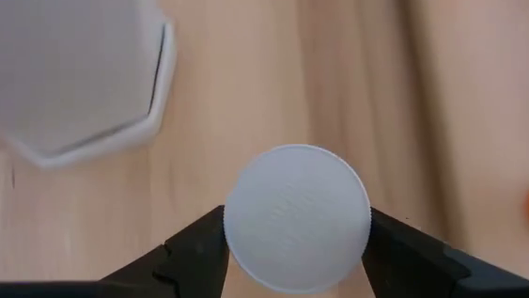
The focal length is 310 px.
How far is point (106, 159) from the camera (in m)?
0.203
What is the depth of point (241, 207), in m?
0.095
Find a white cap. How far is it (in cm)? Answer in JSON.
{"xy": [299, 208], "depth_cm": 9.6}
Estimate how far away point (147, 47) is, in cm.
16.8
